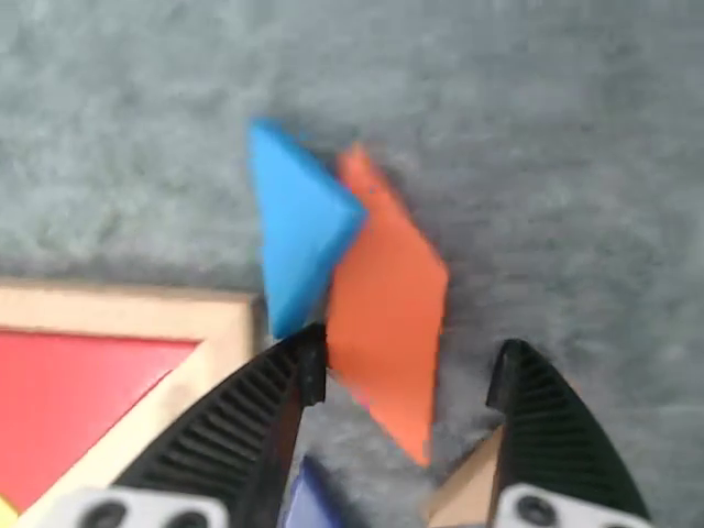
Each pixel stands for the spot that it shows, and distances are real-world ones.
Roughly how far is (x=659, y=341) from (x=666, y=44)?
6.2 cm

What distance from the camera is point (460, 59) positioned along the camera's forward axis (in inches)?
4.08

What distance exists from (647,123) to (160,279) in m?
0.113

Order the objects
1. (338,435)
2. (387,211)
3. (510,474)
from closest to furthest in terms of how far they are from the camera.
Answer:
(510,474) → (387,211) → (338,435)

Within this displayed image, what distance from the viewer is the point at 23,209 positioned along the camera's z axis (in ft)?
0.396

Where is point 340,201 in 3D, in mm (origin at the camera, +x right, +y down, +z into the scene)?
(-1, -10, 93)

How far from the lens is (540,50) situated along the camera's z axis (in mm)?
102

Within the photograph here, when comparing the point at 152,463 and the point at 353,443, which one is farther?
the point at 353,443

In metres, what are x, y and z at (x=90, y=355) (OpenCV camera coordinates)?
(-0.059, 0.023, 0.115)

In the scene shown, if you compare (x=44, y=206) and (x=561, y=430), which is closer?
(x=561, y=430)

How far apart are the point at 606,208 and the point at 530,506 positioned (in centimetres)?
6.4

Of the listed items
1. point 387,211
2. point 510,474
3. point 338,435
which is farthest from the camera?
point 338,435

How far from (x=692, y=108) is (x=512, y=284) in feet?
0.164

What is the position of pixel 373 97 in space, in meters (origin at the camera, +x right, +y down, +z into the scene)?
(0.006, -0.034, 0.107)

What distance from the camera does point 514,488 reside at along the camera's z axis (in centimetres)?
7.5

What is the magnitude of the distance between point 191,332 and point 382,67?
0.071 meters

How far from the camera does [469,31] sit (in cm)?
10.2

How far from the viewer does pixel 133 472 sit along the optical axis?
0.079 meters

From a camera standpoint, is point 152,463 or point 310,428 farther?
point 310,428

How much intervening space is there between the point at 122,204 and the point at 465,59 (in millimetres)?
83

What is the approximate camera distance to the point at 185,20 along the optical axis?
0.353ft

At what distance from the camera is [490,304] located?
0.374 feet

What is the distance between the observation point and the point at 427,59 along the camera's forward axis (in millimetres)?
104
